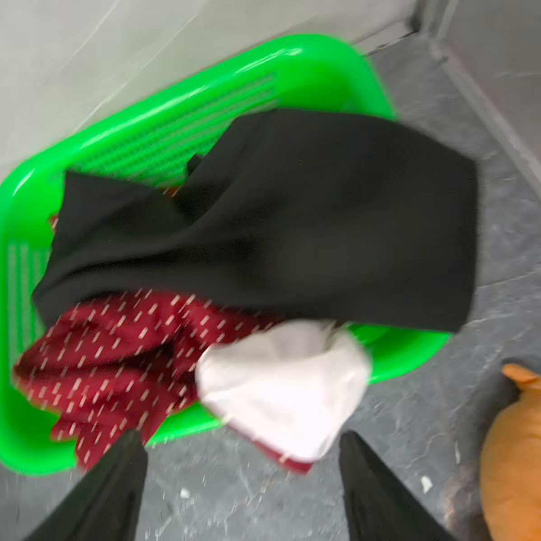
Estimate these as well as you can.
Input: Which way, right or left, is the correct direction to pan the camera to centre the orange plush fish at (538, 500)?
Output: right
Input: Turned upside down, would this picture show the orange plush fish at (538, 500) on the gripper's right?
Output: no
